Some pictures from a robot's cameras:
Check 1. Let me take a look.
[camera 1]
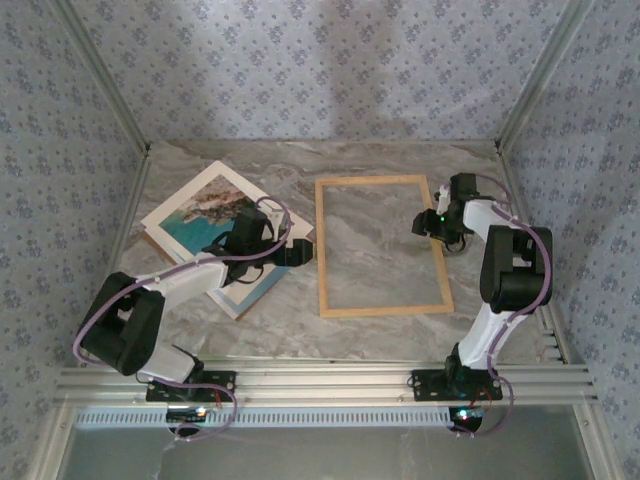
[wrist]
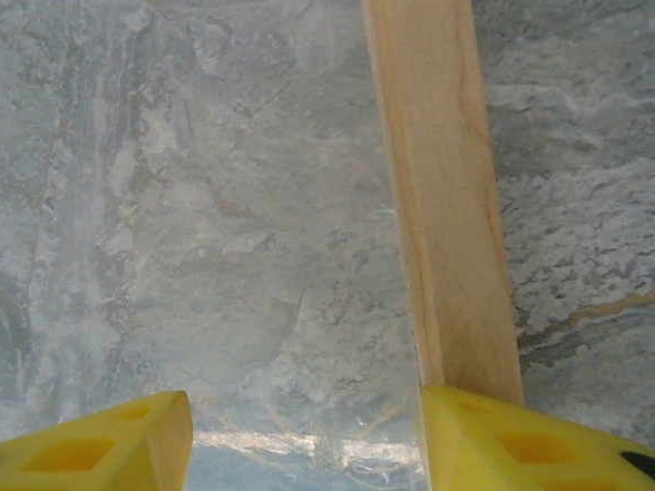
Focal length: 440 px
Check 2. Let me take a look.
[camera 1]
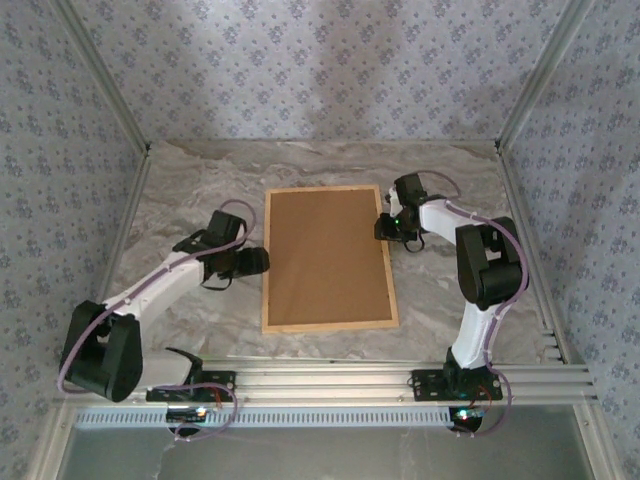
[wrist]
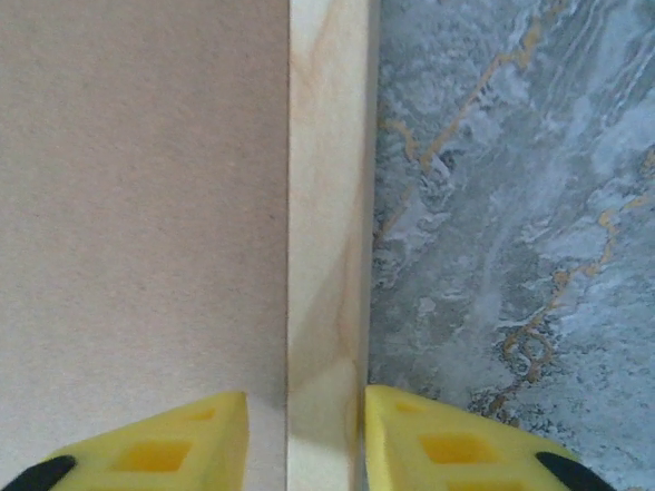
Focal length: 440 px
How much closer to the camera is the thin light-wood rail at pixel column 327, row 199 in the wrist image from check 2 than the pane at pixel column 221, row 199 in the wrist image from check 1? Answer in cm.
3.3

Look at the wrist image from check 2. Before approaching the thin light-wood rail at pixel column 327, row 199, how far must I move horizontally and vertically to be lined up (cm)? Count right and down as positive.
(+0.4, -4.3)

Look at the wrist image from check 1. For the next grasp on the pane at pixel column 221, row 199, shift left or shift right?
left

